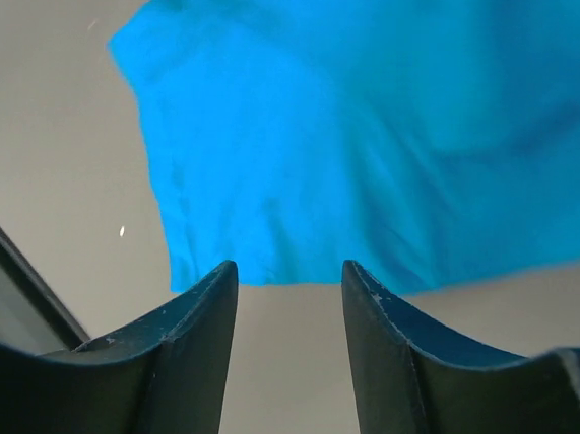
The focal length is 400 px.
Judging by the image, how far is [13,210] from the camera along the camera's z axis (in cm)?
36.2

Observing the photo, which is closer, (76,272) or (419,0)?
(419,0)

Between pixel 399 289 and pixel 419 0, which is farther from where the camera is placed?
pixel 399 289

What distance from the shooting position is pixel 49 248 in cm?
35.2

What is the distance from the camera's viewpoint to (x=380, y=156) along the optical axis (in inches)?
7.84

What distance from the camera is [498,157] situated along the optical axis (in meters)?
0.174

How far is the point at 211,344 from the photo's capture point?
102 millimetres

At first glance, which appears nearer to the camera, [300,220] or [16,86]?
[300,220]

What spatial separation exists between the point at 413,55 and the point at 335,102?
0.142ft

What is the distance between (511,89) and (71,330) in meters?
0.395

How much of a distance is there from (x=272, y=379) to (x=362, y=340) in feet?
0.618

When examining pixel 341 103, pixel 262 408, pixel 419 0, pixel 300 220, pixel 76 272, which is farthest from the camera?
pixel 76 272

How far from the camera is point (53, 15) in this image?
277mm

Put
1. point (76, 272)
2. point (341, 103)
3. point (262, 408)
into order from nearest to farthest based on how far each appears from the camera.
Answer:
point (341, 103)
point (262, 408)
point (76, 272)

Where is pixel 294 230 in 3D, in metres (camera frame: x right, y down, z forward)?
(0.002, 0.008, 0.232)

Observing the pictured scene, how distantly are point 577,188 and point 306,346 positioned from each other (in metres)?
0.171

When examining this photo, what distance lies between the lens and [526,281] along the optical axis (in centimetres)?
18.5

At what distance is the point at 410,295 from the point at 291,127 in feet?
0.366

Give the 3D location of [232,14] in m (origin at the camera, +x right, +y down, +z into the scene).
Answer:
(-0.031, -0.109, 0.213)

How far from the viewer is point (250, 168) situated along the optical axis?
9.27 inches

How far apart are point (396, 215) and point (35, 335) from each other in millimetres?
377

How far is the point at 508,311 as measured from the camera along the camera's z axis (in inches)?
7.57

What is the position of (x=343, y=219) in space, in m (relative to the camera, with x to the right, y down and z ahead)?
(0.029, 0.001, 0.216)
